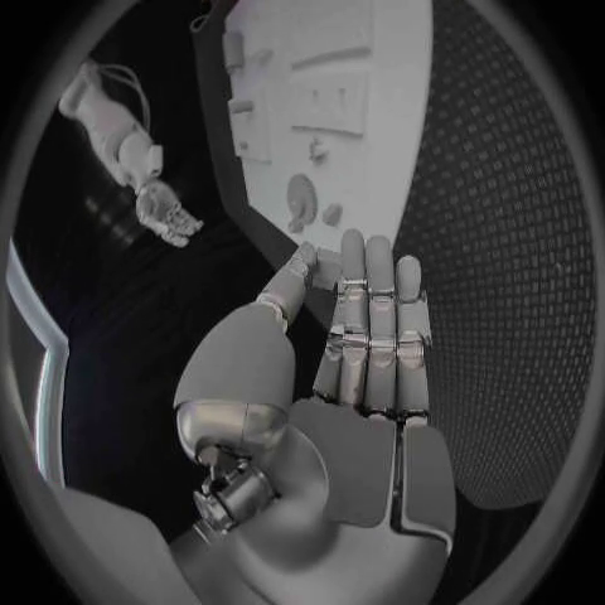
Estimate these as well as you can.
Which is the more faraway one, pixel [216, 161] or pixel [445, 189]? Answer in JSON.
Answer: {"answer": "pixel [216, 161]"}
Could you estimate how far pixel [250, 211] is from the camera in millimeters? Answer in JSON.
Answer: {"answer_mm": 396}
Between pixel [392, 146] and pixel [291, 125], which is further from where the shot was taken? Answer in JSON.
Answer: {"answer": "pixel [291, 125]"}
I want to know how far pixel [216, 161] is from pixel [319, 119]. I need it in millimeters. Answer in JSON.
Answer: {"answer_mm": 461}
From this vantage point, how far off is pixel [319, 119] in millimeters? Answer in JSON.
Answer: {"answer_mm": 137}
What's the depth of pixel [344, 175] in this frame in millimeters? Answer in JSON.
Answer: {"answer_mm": 159}
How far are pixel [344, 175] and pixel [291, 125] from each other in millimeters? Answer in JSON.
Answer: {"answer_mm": 90}
